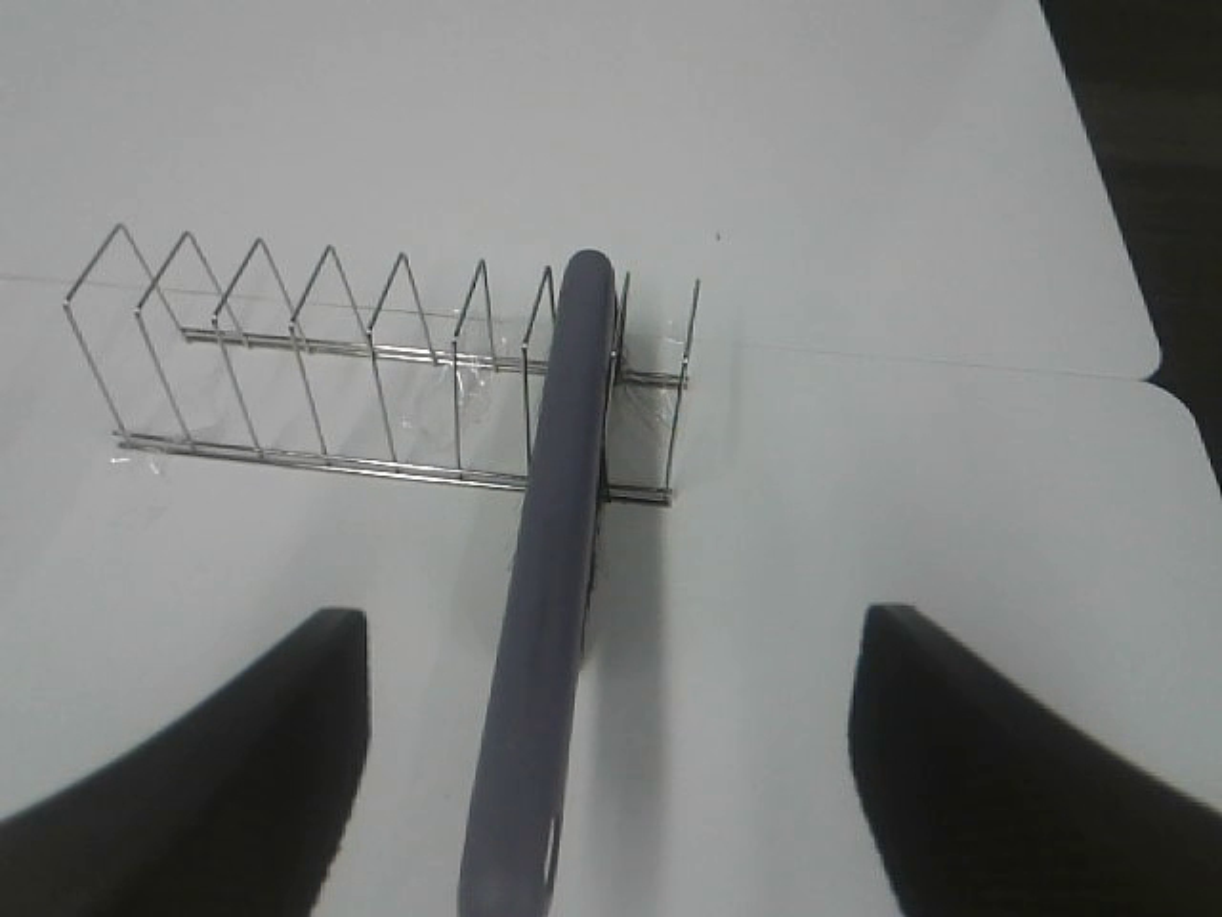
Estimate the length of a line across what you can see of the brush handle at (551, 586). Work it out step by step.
Real size ≈ 3.0 cm
Endpoints: (511, 581), (588, 592)
Size in the image = √((588 − 511)² + (592 − 581)²) = 78 px
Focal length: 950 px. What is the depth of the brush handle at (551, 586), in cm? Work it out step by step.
Depth = focal length × real size ÷ size in the image = 950 × 3.0 ÷ 78 = 36.5 cm
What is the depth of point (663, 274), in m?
0.625
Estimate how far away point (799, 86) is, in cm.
76.3
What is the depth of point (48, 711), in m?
0.434
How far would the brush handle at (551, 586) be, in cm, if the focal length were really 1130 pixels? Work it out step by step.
Depth = focal length × real size ÷ size in the image = 1130 × 3.0 ÷ 78 = 43.5 cm
